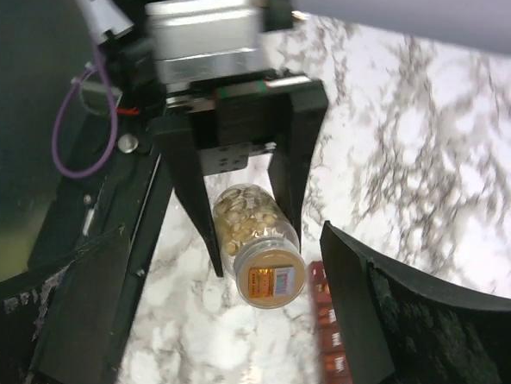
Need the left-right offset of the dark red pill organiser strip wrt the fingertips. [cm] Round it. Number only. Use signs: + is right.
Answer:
13
